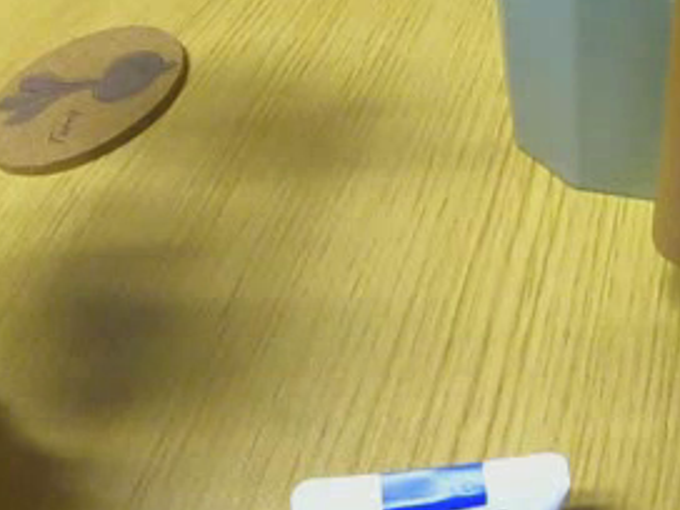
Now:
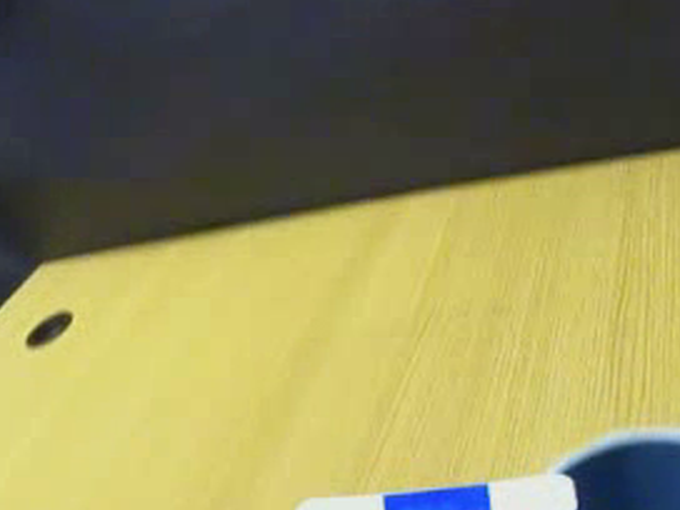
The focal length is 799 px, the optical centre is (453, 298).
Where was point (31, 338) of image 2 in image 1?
out of view
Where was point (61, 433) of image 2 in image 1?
out of view
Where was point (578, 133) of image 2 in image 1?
out of view
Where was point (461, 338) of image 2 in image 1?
out of view
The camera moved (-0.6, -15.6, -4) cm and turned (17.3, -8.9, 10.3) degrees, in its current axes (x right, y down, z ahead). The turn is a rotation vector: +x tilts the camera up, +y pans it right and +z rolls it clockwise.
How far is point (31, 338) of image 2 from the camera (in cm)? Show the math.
Match in image 1: out of view, so can't triangulate
Estimated depth ~ 67.3 cm
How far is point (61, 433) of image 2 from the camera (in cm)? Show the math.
Match in image 1: out of view, so can't triangulate
Estimated depth ~ 53.3 cm
